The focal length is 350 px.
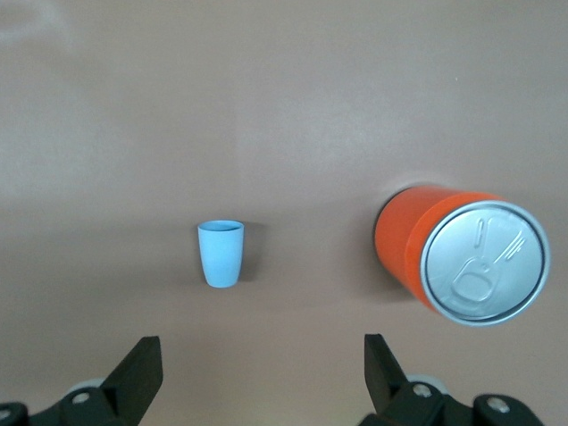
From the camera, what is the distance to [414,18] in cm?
58.4

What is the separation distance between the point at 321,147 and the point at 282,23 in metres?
0.220

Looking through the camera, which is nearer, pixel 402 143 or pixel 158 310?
pixel 402 143

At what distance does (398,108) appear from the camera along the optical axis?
0.606 m

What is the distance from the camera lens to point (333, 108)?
60.8 centimetres

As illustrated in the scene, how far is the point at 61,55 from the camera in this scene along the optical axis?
0.600m

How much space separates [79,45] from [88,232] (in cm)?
33.0

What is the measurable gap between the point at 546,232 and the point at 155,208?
726 mm

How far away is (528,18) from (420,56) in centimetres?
18.9

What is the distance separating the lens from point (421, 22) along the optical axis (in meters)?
0.585

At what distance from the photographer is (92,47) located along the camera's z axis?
59.7 centimetres

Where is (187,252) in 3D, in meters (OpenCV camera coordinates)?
(-0.180, 0.074, 0.649)

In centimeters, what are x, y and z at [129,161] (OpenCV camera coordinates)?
(-27.9, -9.4, 62.5)

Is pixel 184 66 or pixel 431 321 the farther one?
pixel 431 321

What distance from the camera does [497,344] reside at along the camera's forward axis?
0.666 m

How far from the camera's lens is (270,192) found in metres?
0.631

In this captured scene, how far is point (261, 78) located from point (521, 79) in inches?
17.85

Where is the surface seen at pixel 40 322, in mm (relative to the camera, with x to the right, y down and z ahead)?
(-475, 215, 670)

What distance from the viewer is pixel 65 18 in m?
0.591

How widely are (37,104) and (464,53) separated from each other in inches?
29.71
